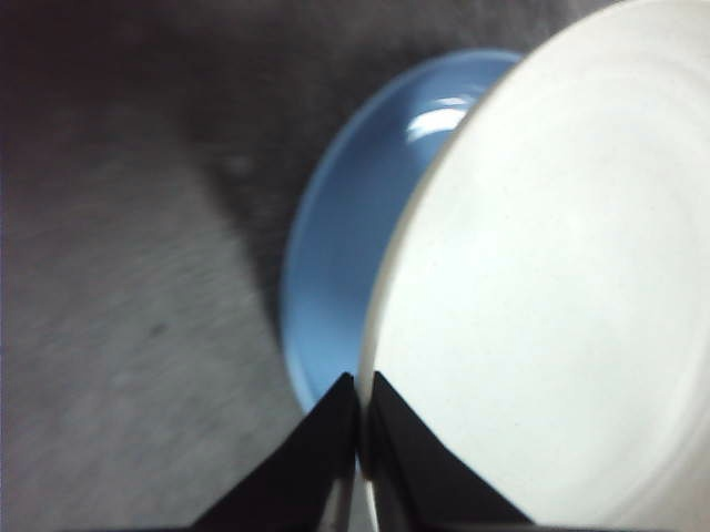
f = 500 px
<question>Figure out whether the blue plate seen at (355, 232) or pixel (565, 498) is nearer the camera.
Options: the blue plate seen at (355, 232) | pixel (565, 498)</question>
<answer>pixel (565, 498)</answer>
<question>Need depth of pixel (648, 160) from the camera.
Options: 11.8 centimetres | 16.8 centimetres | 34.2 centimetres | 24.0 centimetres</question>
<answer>16.8 centimetres</answer>
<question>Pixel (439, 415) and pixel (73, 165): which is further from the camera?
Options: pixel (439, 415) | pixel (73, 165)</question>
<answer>pixel (73, 165)</answer>
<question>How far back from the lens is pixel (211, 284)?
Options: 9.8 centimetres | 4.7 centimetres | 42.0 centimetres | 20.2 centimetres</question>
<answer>20.2 centimetres</answer>
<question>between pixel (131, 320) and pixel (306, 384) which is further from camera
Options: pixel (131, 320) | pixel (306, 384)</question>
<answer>pixel (306, 384)</answer>
